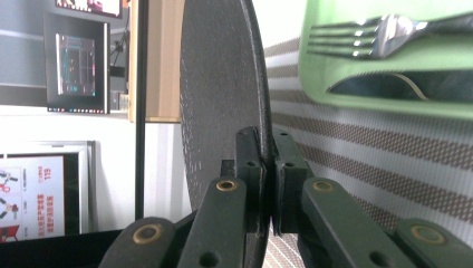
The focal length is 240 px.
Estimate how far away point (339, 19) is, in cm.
16.9
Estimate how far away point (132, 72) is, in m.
1.260
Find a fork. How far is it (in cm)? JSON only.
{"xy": [367, 39], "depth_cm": 14.9}
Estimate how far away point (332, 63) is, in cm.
17.4
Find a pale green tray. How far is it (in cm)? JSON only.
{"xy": [442, 53], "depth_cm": 11.4}
